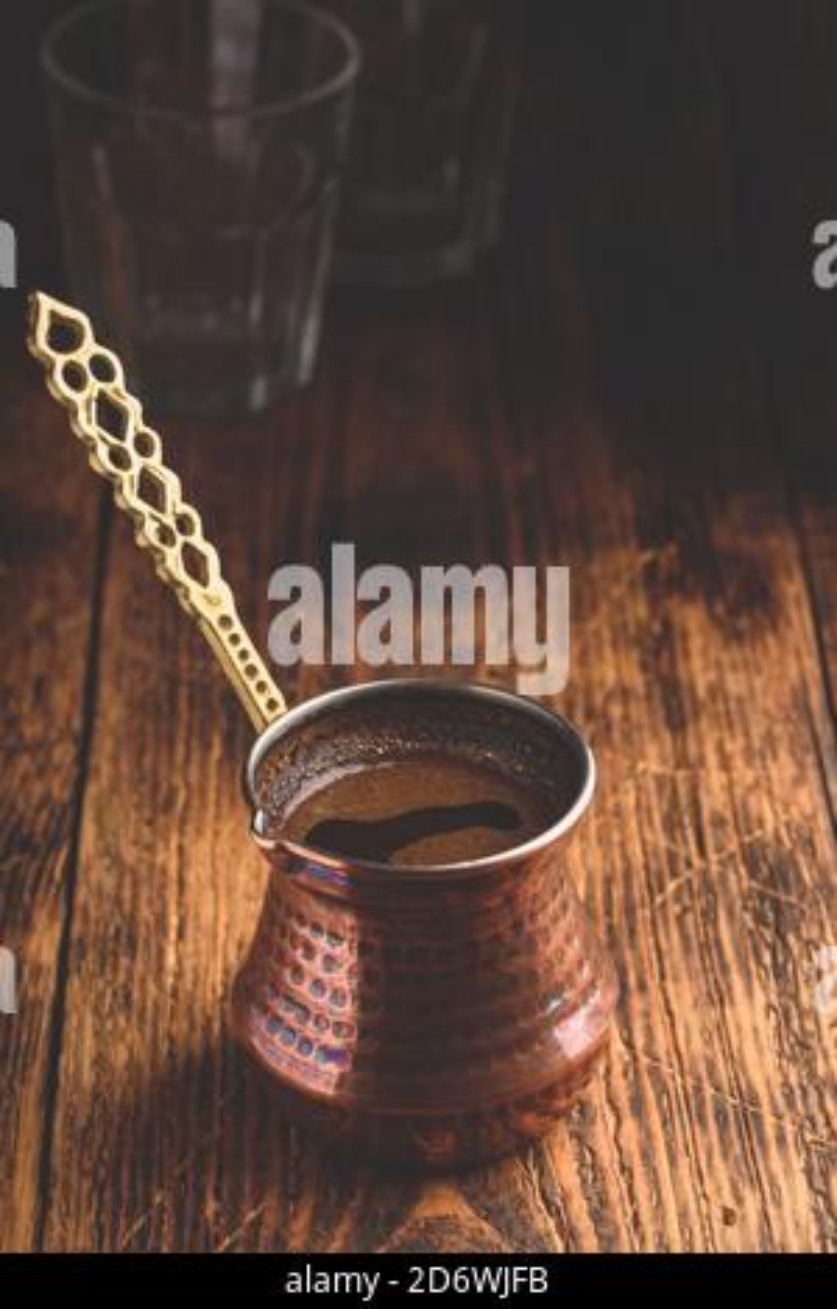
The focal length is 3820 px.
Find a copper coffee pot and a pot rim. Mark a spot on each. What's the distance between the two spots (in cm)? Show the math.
Copper coffee pot: pixel (375, 939), depth ≈ 74.2 cm
Pot rim: pixel (419, 690), depth ≈ 78.2 cm
Difference across the image ≈ 4.9 cm
Depth difference = 78.2 - 74.2 = 4.0 cm
Straight-line distance = √(difference across the image² + depth difference²) = √(4.9² + 4.0²) = 6.3 cm
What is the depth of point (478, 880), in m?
0.730
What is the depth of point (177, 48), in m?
1.036
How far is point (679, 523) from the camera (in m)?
0.979
